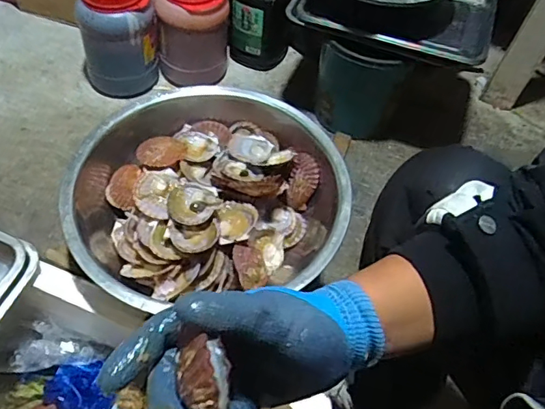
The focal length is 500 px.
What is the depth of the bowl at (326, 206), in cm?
71.2
